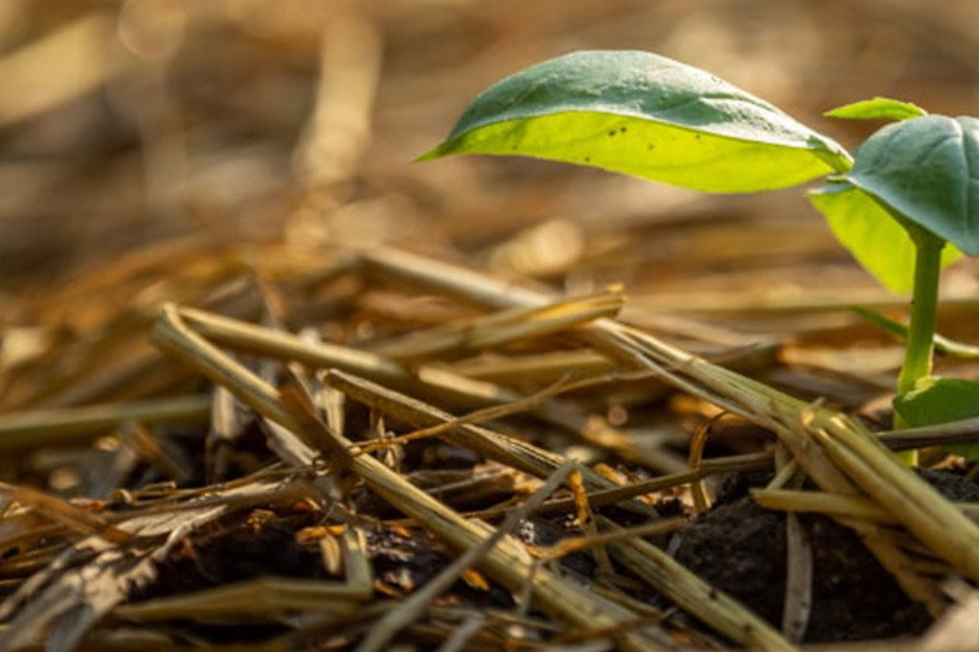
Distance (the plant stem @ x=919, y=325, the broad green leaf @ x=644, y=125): 4.5cm
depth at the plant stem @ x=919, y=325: 29.8cm
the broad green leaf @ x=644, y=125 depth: 28.1cm
